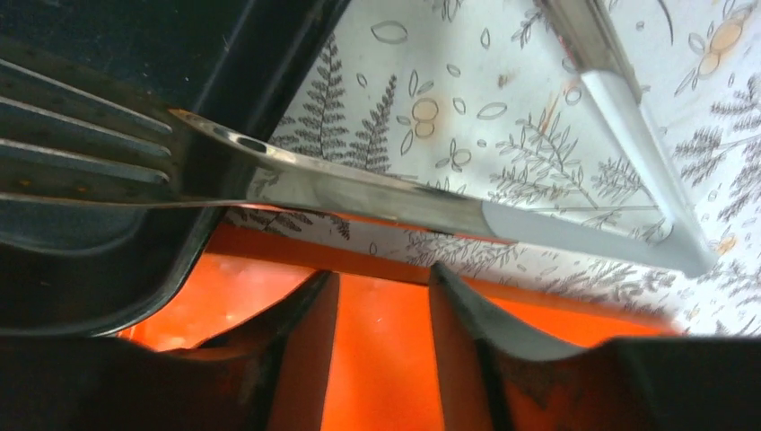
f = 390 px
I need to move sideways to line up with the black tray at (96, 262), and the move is 87 millimetres to the left.
